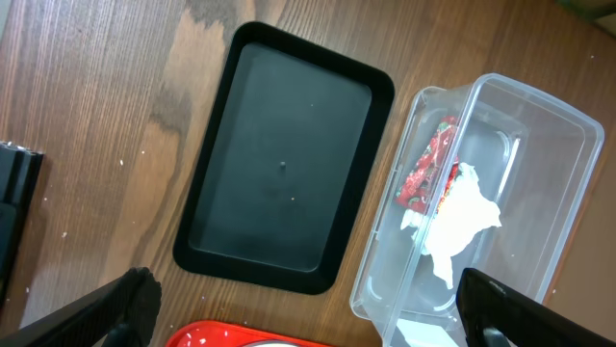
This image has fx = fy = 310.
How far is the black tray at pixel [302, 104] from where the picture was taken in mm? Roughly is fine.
370 mm
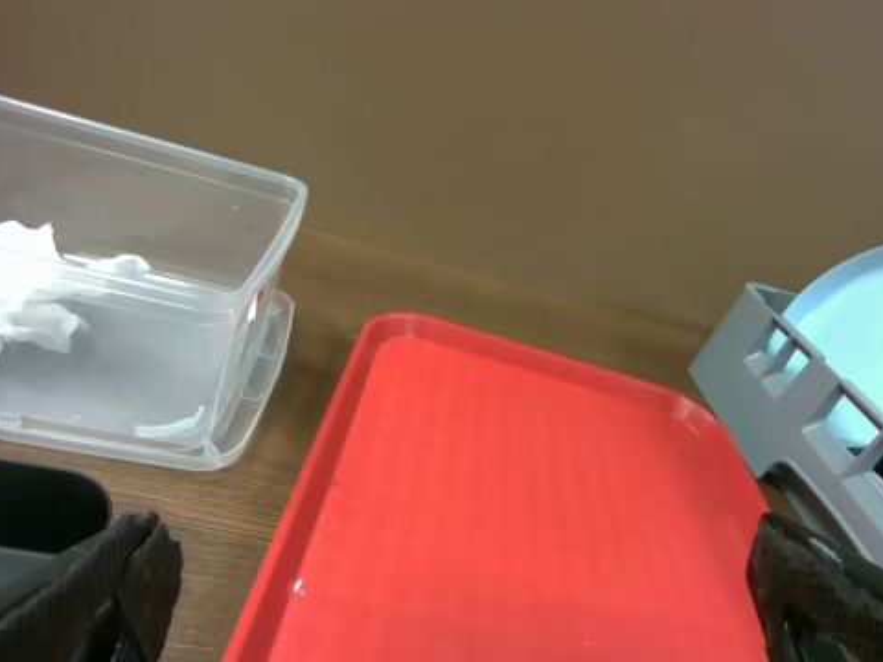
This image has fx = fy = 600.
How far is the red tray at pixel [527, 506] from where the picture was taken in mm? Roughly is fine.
355 mm
